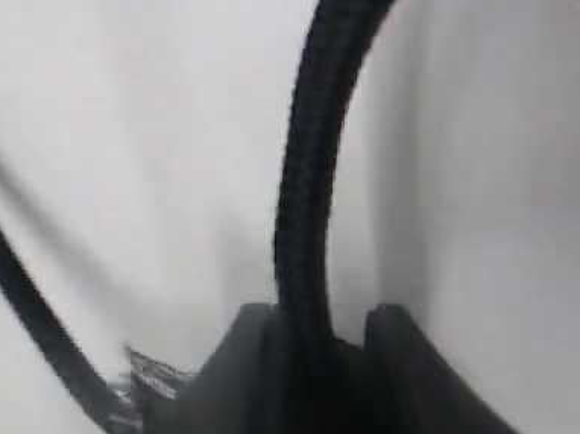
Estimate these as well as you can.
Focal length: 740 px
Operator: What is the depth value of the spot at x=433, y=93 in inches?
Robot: 5.3 inches.
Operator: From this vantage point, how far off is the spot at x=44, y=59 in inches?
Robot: 6.1 inches.
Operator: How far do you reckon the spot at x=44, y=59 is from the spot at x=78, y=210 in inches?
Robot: 1.3 inches.
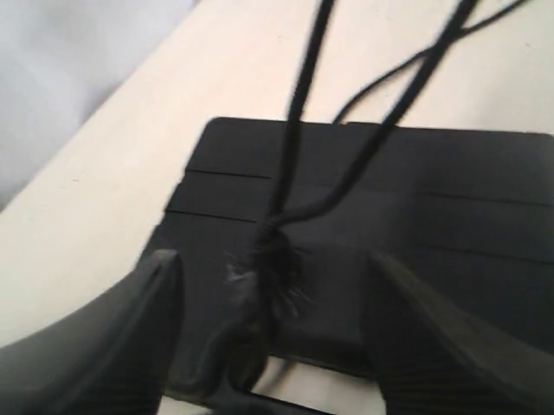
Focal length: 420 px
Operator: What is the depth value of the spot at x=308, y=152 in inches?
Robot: 12.3 inches.
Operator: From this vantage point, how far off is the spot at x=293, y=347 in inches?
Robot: 9.8 inches.
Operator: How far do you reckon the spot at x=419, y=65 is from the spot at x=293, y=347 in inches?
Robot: 12.0 inches.
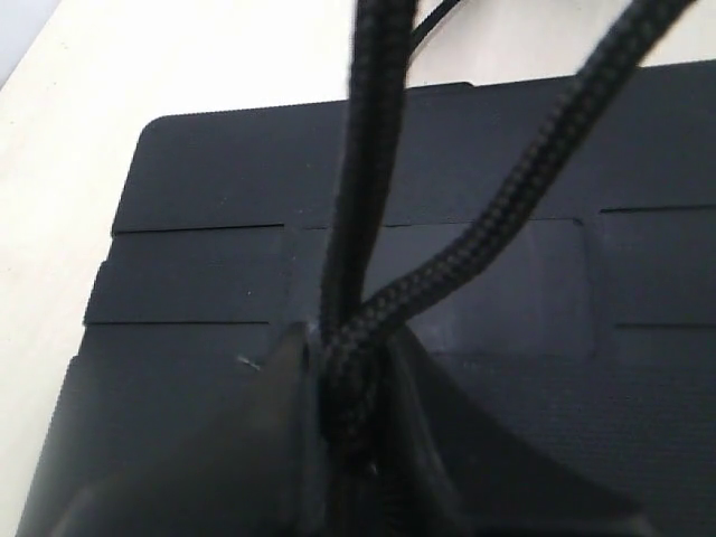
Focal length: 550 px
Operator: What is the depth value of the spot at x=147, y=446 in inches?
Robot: 6.8 inches.
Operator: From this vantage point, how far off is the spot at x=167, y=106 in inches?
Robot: 13.4 inches.
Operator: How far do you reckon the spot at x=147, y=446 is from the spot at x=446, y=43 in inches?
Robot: 9.7 inches.
